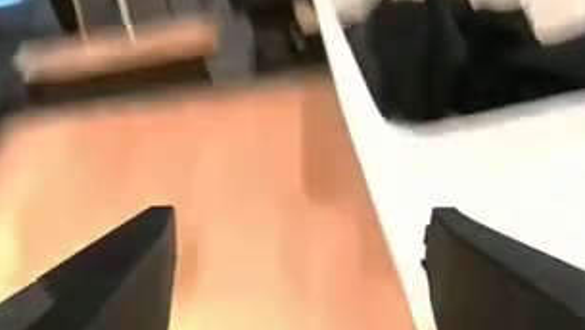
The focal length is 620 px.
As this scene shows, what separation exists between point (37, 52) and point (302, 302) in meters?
0.630

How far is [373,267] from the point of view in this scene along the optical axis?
0.521 m

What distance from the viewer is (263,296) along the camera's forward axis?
0.515m

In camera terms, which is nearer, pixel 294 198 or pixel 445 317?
pixel 445 317

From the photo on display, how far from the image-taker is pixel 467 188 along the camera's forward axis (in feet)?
1.000

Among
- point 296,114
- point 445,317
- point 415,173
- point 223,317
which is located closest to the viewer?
point 445,317

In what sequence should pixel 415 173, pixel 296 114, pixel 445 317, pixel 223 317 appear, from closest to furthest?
pixel 445 317 → pixel 415 173 → pixel 223 317 → pixel 296 114

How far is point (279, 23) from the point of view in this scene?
27.58 inches

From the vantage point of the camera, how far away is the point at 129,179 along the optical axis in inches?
25.92

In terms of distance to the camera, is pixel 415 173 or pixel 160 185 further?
pixel 160 185

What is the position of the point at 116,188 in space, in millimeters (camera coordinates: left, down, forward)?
(189, 25, 648)

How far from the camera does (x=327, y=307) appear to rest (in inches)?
19.62

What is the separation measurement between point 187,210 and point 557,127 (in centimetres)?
39.8

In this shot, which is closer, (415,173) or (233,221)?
(415,173)

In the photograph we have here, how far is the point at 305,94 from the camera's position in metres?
0.716

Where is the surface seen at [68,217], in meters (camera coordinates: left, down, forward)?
(0.233, 0.055, 0.627)

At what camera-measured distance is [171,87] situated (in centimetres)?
78.1

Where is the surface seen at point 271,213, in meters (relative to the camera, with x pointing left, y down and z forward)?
(0.021, 0.045, 0.585)

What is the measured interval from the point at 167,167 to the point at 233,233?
0.131 m

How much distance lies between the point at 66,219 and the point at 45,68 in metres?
0.337

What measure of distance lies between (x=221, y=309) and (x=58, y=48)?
22.68 inches

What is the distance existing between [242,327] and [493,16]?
30.5cm

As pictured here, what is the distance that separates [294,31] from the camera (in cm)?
71.1
